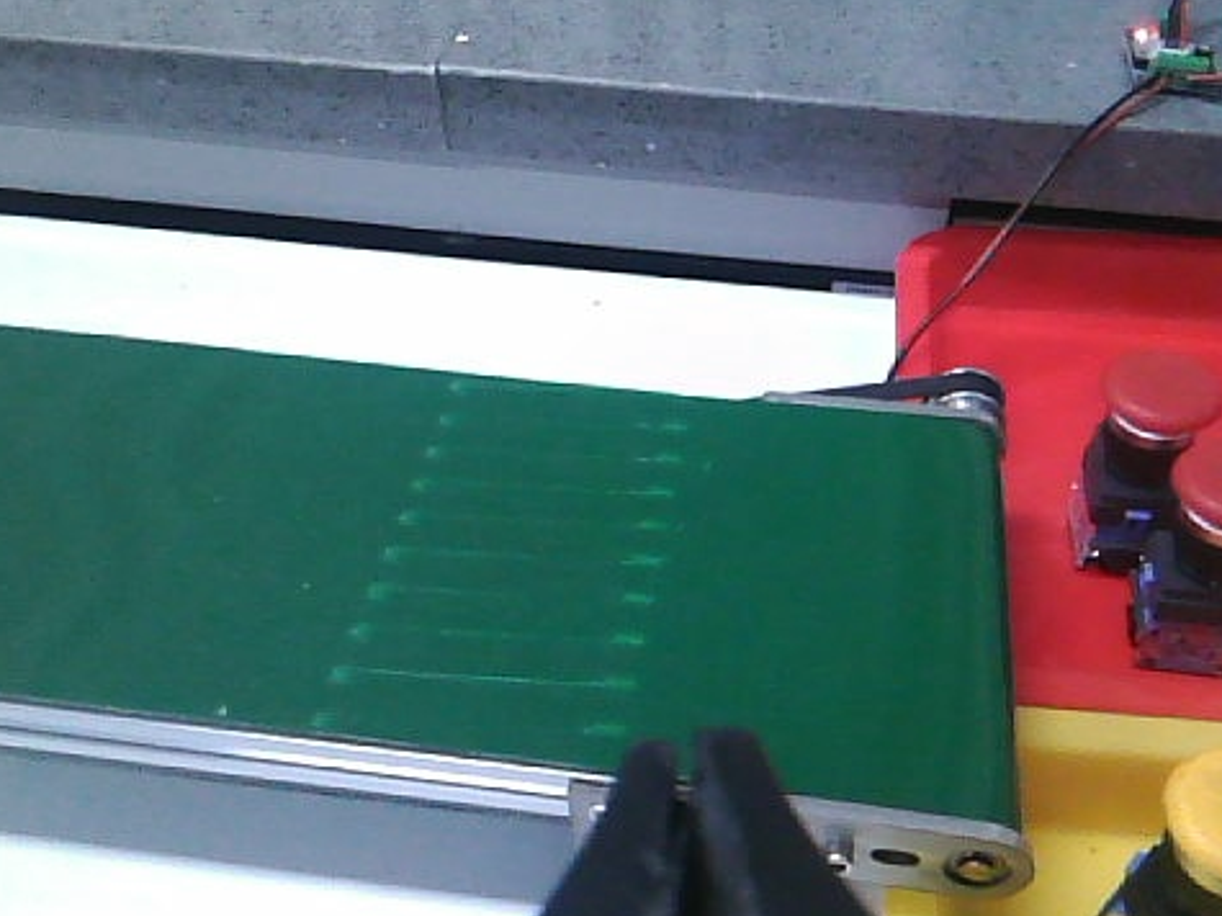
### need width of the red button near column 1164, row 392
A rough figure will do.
Approx. 4 cm

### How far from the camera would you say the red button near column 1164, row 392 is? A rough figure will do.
Approx. 41 cm

